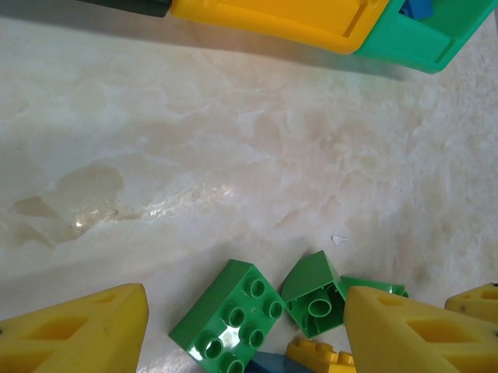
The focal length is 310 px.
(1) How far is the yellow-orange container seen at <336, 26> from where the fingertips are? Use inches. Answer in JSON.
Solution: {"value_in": 6.0}
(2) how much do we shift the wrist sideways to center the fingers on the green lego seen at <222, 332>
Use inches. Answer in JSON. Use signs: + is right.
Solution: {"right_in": -0.4}
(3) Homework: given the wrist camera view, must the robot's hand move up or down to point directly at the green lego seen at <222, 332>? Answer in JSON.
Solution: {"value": "down"}
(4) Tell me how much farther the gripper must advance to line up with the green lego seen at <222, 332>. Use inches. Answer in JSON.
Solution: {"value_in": 0.9}
